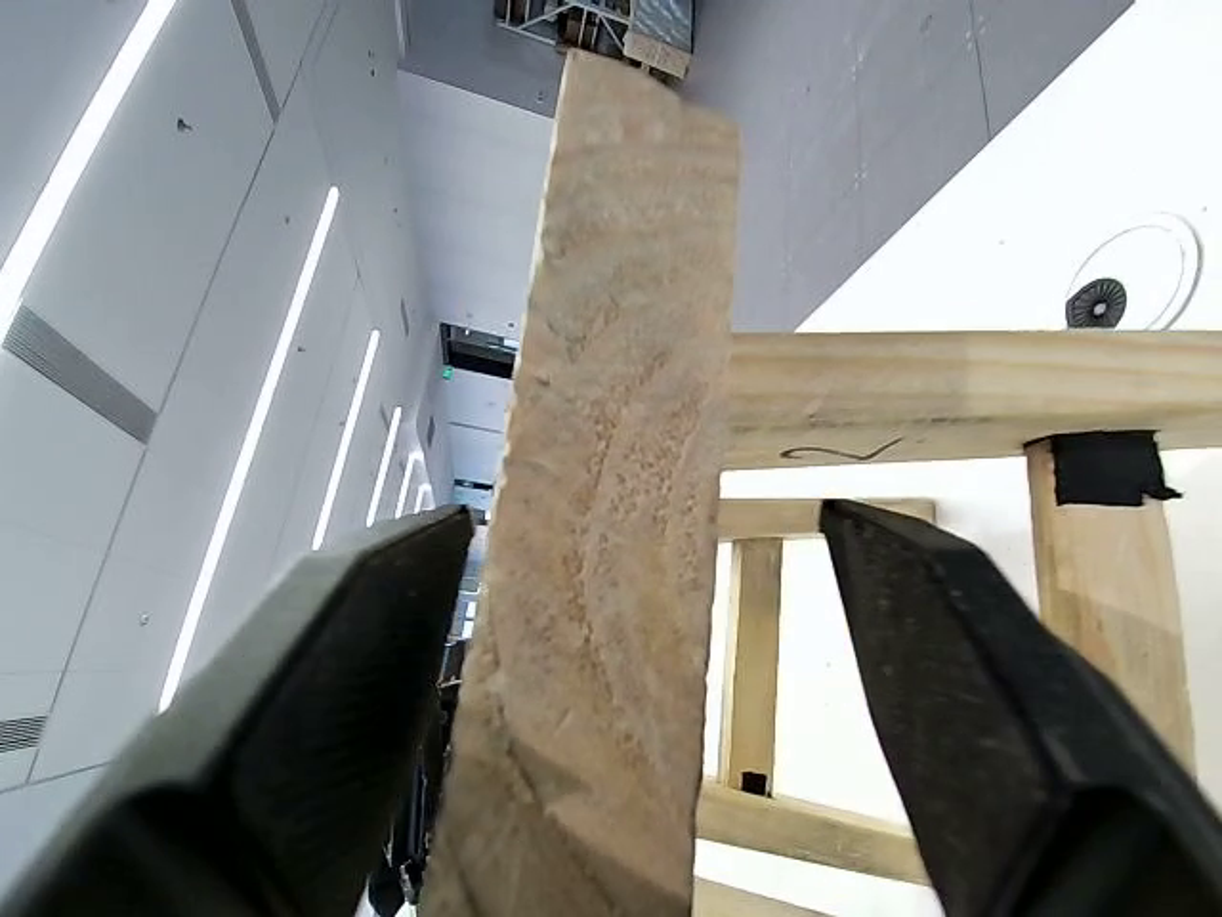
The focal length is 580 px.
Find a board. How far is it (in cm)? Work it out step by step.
Position in the image: (611, 480)
Edge pixels: (498, 484), (717, 522)
Size in the image = √((717 − 498)² + (522 − 484)²) = 222 px
True size ≈ 3.1 cm
Depth = focal length × true size / size in the image = 580 × 3.1 / 222 = 8.1 cm
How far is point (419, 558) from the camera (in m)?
0.08
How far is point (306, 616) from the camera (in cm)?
6.2
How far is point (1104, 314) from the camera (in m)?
0.24
